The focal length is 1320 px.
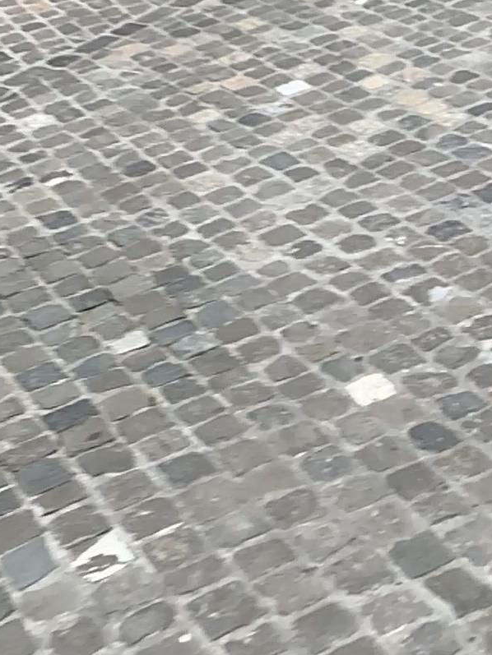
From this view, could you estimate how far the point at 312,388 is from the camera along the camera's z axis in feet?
8.67

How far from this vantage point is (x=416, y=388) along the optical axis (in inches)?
101

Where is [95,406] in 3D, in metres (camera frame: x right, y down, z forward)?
(-0.31, 0.16, 2.73)

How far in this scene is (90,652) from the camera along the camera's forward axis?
2.10m

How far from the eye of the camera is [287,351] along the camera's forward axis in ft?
9.14

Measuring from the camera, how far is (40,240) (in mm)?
3523

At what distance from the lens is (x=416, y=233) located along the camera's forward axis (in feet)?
10.4

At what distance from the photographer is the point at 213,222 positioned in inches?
135

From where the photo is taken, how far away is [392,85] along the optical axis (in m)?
4.03

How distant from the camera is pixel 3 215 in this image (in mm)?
3711
